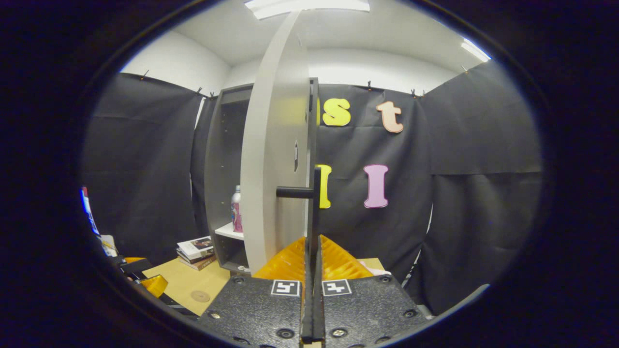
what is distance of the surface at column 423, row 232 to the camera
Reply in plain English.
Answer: The z-distance from the camera to the surface at column 423, row 232 is 79.1 centimetres.
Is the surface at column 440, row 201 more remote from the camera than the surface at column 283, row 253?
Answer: Yes
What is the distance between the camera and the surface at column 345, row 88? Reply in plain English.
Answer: In camera coordinates, the surface at column 345, row 88 has a depth of 98.6 centimetres.
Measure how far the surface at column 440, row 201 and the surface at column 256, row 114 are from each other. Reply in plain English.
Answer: Measured point to point, the surface at column 440, row 201 and the surface at column 256, row 114 are 104.5 centimetres apart.
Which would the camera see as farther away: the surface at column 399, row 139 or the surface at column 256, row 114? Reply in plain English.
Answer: Of the surface at column 399, row 139 and the surface at column 256, row 114, the one farther from the camera is the surface at column 399, row 139.
